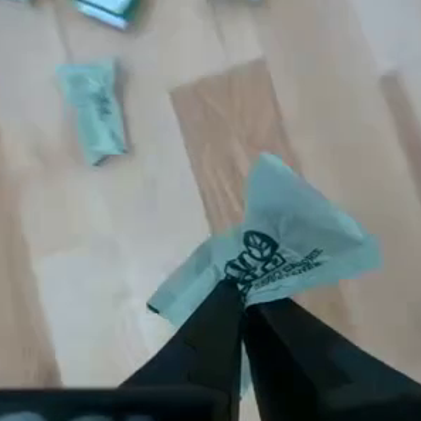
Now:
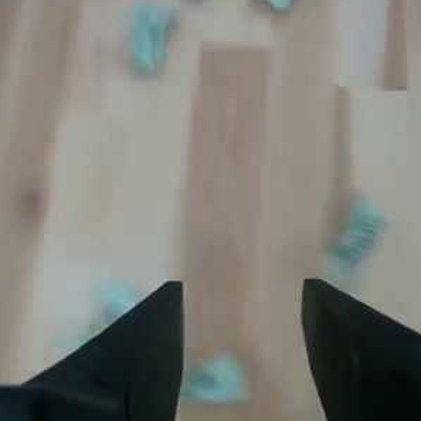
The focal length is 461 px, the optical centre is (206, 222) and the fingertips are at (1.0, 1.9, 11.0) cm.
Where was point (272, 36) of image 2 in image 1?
[259, 38]
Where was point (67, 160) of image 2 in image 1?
[58, 310]
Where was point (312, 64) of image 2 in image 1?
[328, 57]
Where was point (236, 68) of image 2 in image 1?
[230, 103]
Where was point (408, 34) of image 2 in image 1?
out of view
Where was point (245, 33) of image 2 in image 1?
[221, 49]
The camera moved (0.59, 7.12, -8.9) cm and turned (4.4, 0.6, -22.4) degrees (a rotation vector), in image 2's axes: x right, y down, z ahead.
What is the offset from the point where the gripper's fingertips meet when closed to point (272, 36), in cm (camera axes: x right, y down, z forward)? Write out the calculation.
In image 1: (259, 38)
Lens distortion: small
Without the rotation = (259, 38) rotated by (-4.4, -0.6, 22.4) degrees = (311, 109)
Shift in y = 109 - 36 = 73 px
Pixels from centre = 109 - 222 = -113 px
Depth = (focal length * move down - pixels from centre * move ahead) / shift = (461 * 7.12 - (-113) * (-8.9)) / 73 = (3282.32 - 1005.7) / 73 = 2276.62 / 73 = 31.2 cm
Right of the camera: about 4.5 cm
Down from the camera: about -12.7 cm
From the fingertips = (right, down, depth) - fingertips = (4.5, -12.7, 31.2) - (1.0, 1.9, 11.0) = (3.5, -14.6, 20.2) cm
Would the fingertips close on that exact spot? no
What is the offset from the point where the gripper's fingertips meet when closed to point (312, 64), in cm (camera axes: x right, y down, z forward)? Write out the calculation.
In image 1: (328, 57)
Lens distortion: small
Without the rotation = (328, 57) rotated by (-4.4, -0.6, 22.4) degrees = (366, 152)
Shift in y = 152 - 64 = 88 px
Pixels from centre = 152 - 222 = -70 px
Depth = (focal length * move down - pixels from centre * move ahead) / shift = (461 * 7.12 - (-70) * (-8.9)) / 88 = (3282.32 - 623) / 88 = 2659.32 / 88 = 30.2 cm
Right of the camera = (x - centre x) * depth / focal length = (312 - 206) * 30.2 / 461 = 6.9 cm
Down from the camera = (y - centre y) * depth / focal length = (64 - 222) * 30.2 / 461 = -10.4 cm
From the fingertips = (right, down, depth) - fingertips = (6.9, -10.4, 30.2) - (1.0, 1.9, 11.0) = (5.9, -12.3, 19.2) cm
Would the fingertips close on that exact spot? no
